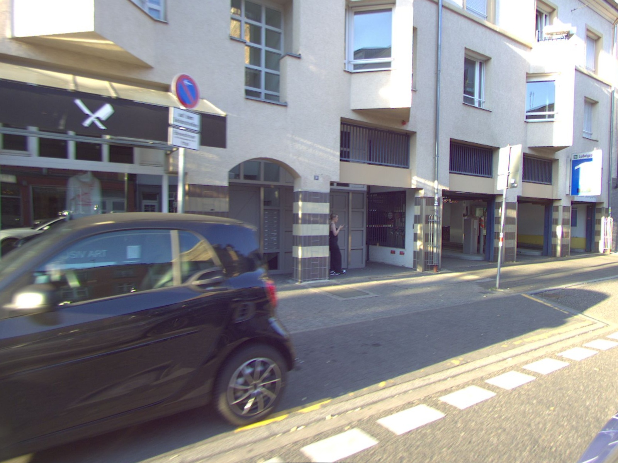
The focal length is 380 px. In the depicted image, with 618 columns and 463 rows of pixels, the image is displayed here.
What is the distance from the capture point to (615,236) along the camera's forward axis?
17426 millimetres

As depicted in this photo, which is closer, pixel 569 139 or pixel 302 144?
pixel 302 144

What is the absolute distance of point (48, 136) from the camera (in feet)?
18.9

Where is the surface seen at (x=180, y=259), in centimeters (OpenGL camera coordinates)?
(-89, -18, -268)

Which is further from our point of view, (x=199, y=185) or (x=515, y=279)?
(x=515, y=279)

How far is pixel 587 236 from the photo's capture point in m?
17.9

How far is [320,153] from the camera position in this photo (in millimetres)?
8855

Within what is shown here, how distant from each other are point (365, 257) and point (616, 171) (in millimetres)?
14286

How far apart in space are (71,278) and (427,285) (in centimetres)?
751

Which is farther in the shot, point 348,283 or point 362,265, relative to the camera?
point 362,265

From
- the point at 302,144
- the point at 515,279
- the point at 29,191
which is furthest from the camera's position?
the point at 29,191

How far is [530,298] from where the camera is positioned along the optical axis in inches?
299

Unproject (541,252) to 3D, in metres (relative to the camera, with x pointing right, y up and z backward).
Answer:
(9.61, -0.85, -15.68)

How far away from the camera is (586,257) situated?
14579 mm

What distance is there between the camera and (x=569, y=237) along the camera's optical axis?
18559mm

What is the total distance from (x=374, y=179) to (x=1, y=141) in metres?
7.58

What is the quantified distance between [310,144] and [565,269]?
8.87 metres

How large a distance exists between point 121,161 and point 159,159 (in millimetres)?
673

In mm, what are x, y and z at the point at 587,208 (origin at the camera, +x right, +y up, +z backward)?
(13217, 1033, -17895)

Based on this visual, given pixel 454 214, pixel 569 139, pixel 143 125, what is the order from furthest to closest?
pixel 454 214 > pixel 569 139 > pixel 143 125

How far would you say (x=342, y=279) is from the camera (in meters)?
9.15

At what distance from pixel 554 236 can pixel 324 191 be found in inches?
449

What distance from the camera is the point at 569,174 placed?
1500 centimetres
